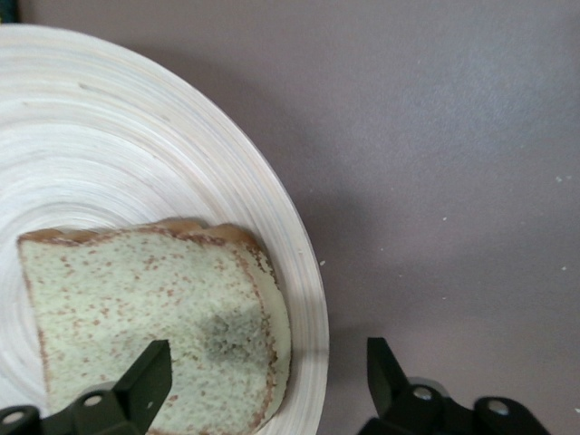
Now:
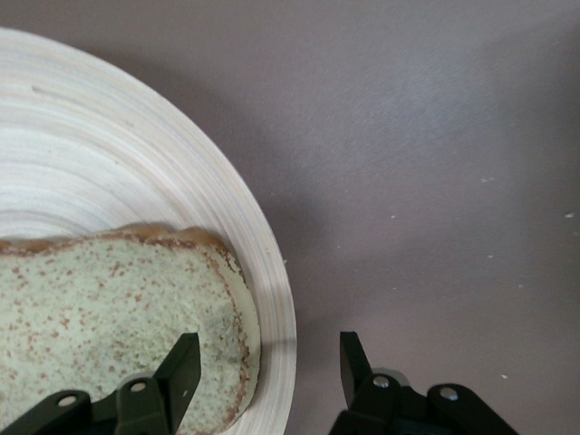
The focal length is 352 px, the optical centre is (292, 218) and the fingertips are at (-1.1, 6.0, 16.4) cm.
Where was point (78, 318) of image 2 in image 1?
[116, 308]
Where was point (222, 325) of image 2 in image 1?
[249, 327]
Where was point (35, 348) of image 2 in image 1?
[80, 333]
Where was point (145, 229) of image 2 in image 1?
[179, 224]
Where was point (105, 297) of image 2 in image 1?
[140, 290]
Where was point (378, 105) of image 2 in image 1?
[431, 94]
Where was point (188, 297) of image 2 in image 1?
[217, 295]
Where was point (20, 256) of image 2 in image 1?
[67, 246]
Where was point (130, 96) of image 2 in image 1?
[166, 90]
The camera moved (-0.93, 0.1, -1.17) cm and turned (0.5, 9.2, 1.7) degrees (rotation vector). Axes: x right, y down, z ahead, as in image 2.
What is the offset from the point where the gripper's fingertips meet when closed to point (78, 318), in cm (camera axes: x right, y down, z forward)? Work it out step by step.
Same point in image 1: (116, 308)
Lens distortion: small
Corrected for the turn = (116, 308) rotated by (-0.5, -9.2, -1.7) degrees = (41, 327)
Shift in x = 41 - 78 = -37 px
Pixels from centre = 41 - 292 = -251 px
Depth = (focal length * move right - pixels from centre * move ahead) / shift = (352 * (-0.93) - (-251) * (-1.17)) / (-37) = (-327.36 - 293.67) / (-37) = -621.03 / (-37) = 16.8 cm
Right of the camera = (x - centre x) * depth / focal length = (78 - 292) * 16.8 / 352 = -10.2 cm
Down from the camera = (y - centre y) * depth / focal length = (318 - 218) * 16.8 / 352 = 4.8 cm
From the fingertips = (right, down, depth) - fingertips = (-10.2, 4.8, 16.8) - (-1.1, 6.0, 16.4) = (-9.1, -1.2, 0.4) cm
Between the fingers? no
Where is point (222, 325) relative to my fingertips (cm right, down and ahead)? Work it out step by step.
Same point in image 1: (249, 327)
Lens distortion: small
Corrected for the turn = (249, 327) rotated by (-0.5, -9.2, -1.7) degrees = (193, 336)
Shift in x = 193 - 222 = -29 px
Pixels from centre = 193 - 292 = -99 px
Depth = (focal length * move right - pixels from centre * move ahead) / shift = (352 * (-0.93) - (-99) * (-1.17)) / (-29) = (-327.36 - 115.83) / (-29) = -443.19 / (-29) = 15.3 cm
Right of the camera = (x - centre x) * depth / focal length = (222 - 292) * 15.3 / 352 = -3.0 cm
Down from the camera = (y - centre y) * depth / focal length = (325 - 218) * 15.3 / 352 = 4.7 cm
From the fingertips = (right, down, depth) - fingertips = (-3.0, 4.7, 15.3) - (-1.1, 6.0, 16.4) = (-1.9, -1.3, -1.1) cm
Between the fingers? maybe
